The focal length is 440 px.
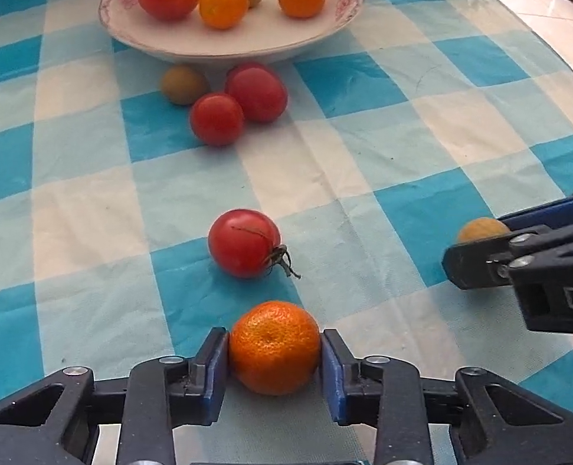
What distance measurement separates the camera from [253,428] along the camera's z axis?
5.94 inches

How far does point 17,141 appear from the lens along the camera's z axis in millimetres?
222

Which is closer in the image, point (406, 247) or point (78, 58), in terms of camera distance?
point (406, 247)

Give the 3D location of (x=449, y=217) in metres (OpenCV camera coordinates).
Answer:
(0.081, -0.008, 0.209)

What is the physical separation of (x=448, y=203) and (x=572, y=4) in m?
1.355

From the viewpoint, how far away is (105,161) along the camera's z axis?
0.218m

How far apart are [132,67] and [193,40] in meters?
0.045

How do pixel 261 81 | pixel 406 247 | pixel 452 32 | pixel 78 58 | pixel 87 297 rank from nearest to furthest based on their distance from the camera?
pixel 87 297 → pixel 406 247 → pixel 261 81 → pixel 78 58 → pixel 452 32

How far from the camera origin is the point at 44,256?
0.601 ft

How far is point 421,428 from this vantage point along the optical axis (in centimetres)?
7.3

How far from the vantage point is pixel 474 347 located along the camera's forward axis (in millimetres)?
172

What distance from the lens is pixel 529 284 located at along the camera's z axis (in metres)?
0.106

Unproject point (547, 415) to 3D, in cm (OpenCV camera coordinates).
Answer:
(5.3, 3.7, 7.3)

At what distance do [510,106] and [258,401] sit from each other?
24.0 centimetres

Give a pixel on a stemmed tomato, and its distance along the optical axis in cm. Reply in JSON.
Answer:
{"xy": [244, 241], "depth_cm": 17.3}

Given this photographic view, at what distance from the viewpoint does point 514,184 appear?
0.729 ft

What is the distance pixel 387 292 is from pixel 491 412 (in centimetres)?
11.1

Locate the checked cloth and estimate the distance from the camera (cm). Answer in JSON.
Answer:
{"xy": [2, 170], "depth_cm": 20.9}

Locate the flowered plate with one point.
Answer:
[337, 17]

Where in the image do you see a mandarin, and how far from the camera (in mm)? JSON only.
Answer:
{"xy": [274, 346], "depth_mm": 135}

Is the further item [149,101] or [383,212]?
[149,101]
